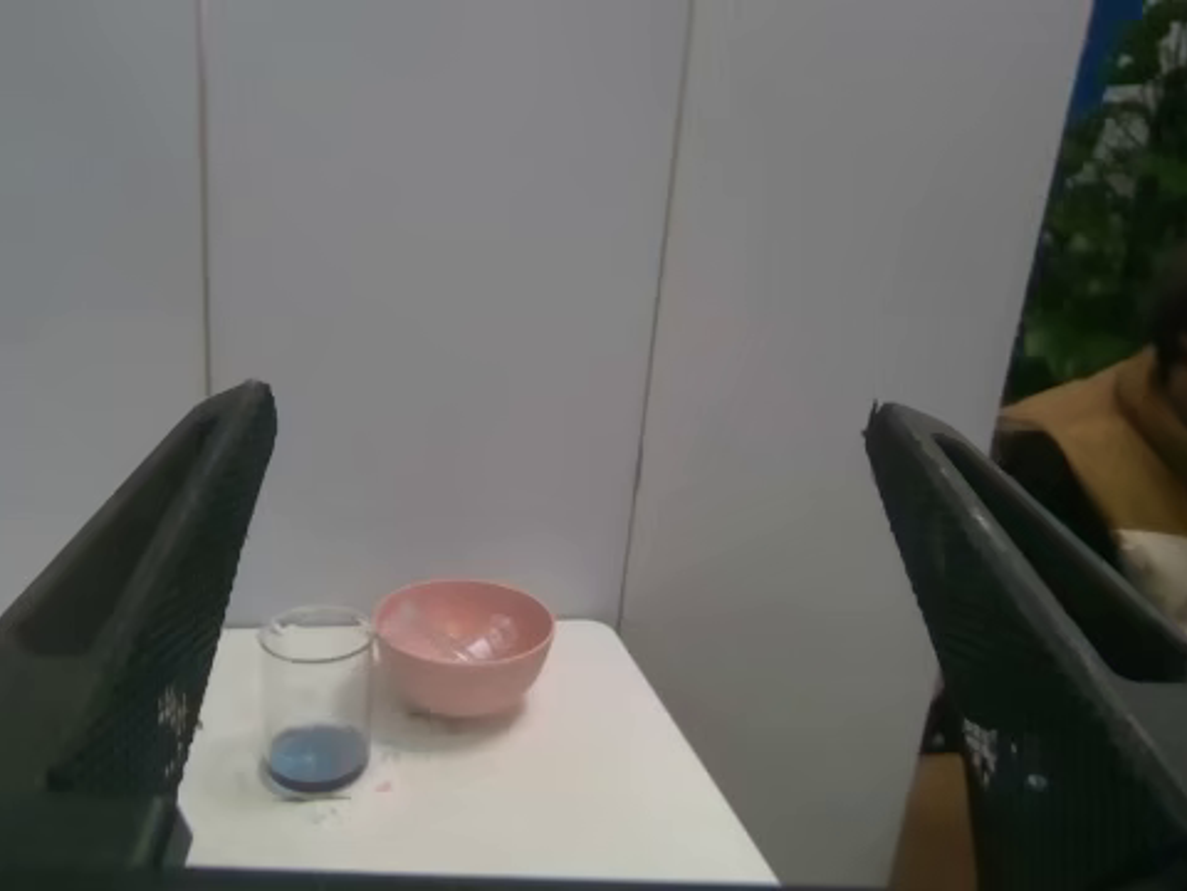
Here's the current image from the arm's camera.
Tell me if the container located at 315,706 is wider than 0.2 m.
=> no
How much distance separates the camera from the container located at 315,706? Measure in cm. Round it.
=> about 53 cm
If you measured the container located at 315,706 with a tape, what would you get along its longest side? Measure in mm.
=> about 128 mm
